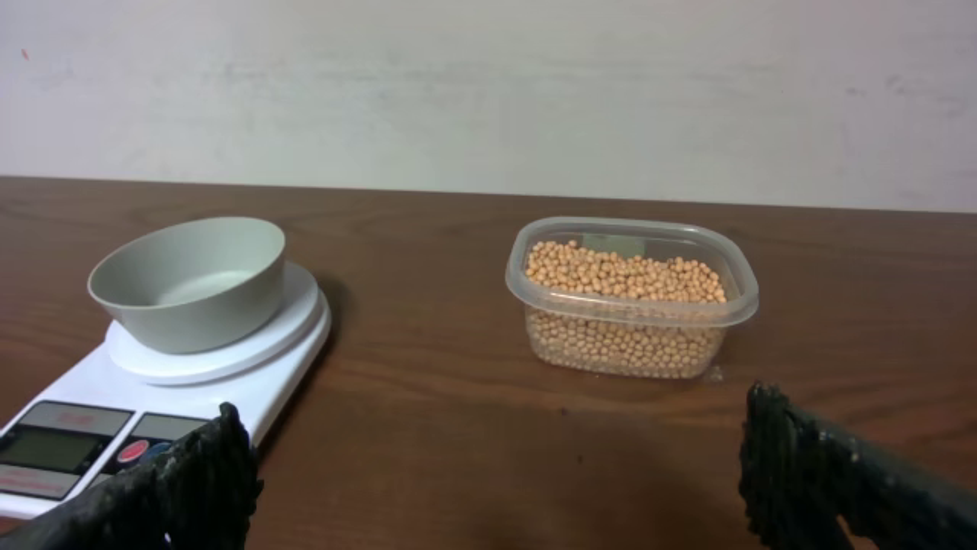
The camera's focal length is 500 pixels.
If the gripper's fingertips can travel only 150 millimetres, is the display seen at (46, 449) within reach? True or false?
false
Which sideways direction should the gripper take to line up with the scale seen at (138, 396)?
left
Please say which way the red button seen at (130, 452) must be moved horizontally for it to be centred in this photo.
right
